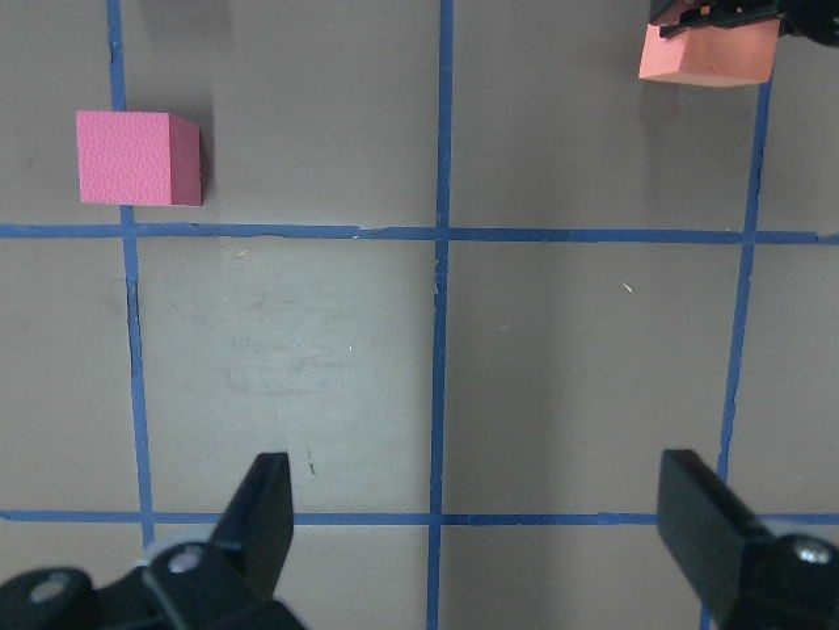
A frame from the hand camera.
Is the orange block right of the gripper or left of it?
Right.
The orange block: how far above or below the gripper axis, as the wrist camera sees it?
Up: 15.0 cm.
